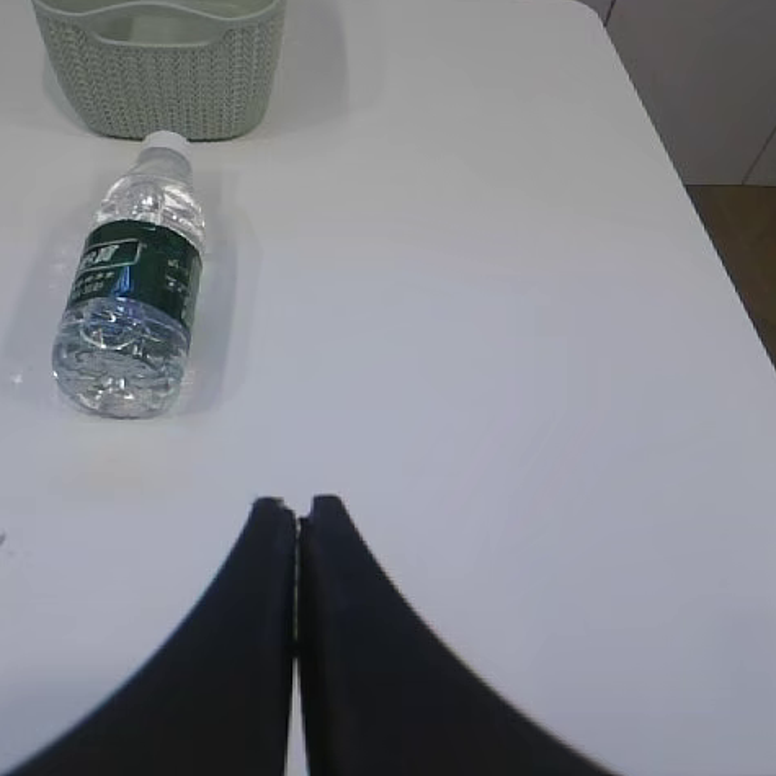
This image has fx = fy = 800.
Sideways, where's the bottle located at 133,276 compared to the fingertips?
7.0 cm left
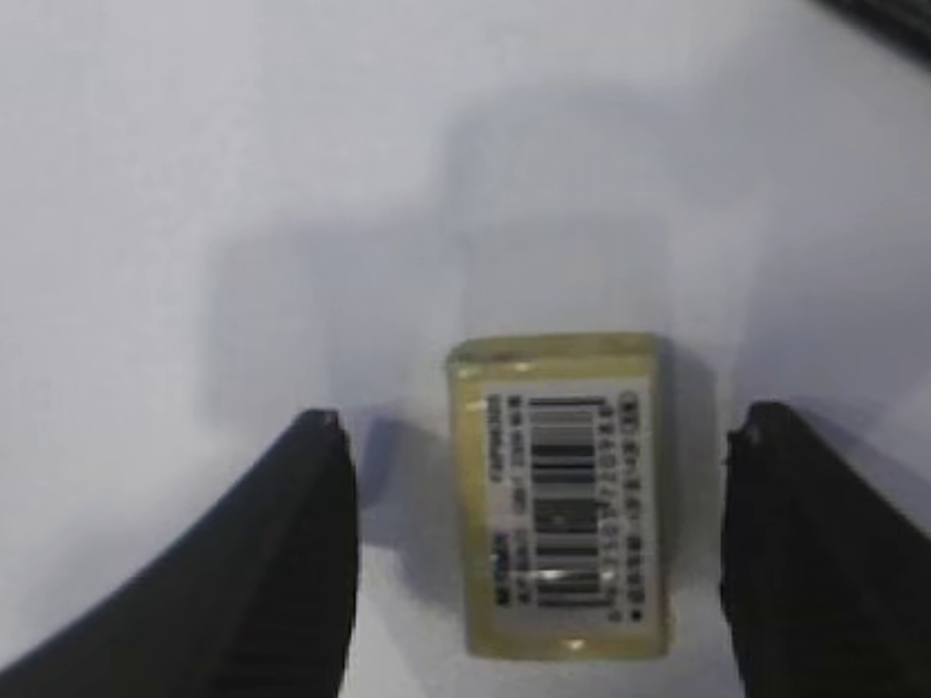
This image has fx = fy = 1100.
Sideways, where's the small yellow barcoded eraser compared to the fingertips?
0.3 cm right
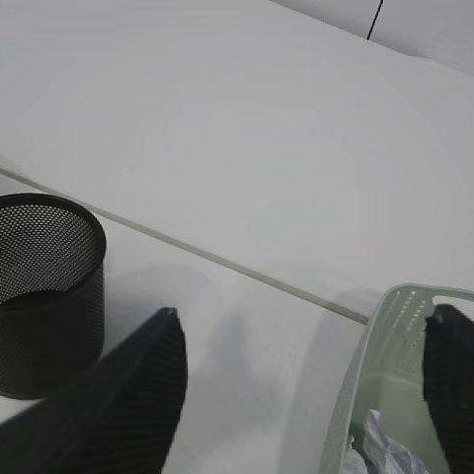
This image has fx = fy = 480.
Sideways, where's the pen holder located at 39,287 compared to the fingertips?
18.6 cm left
